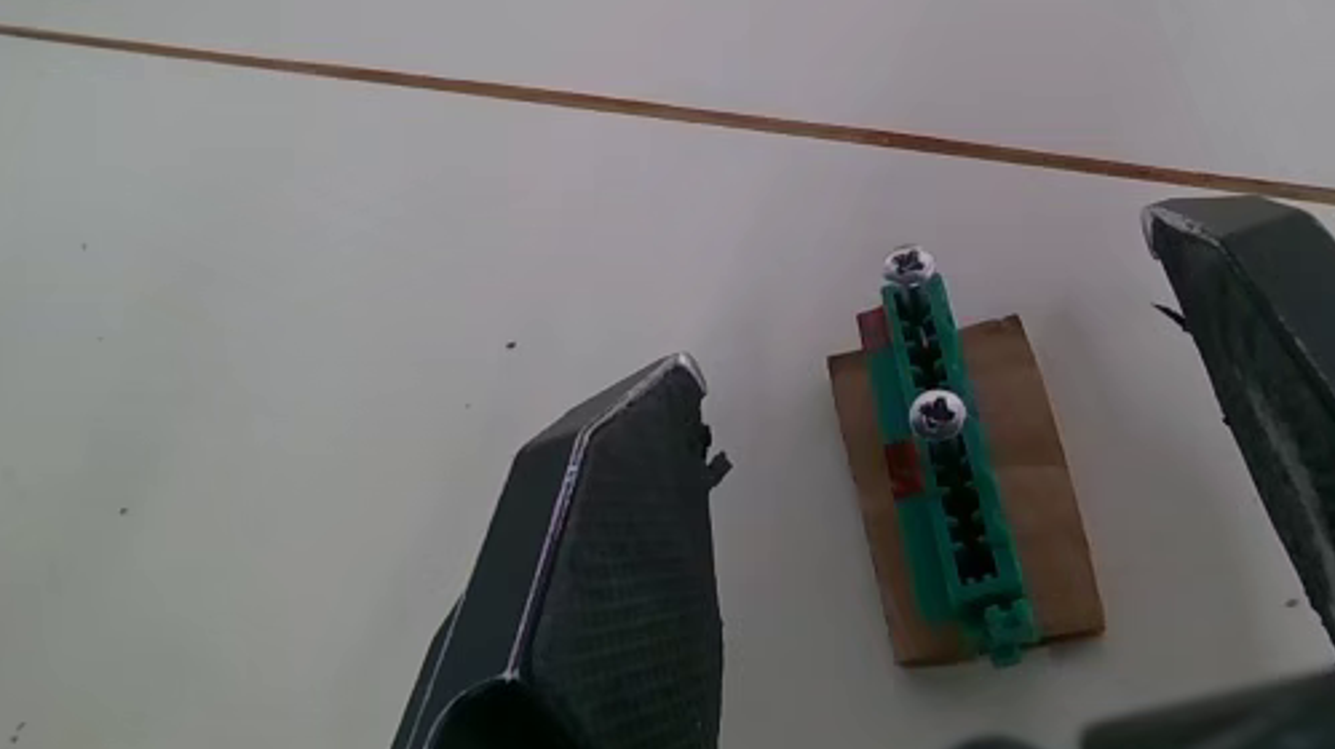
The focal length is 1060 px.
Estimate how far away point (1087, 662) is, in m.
0.109
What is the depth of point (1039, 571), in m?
0.113
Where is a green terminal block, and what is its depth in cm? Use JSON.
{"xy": [964, 573], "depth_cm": 11.0}
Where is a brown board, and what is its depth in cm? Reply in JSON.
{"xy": [1025, 448], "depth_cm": 12.2}
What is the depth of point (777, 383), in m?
0.135
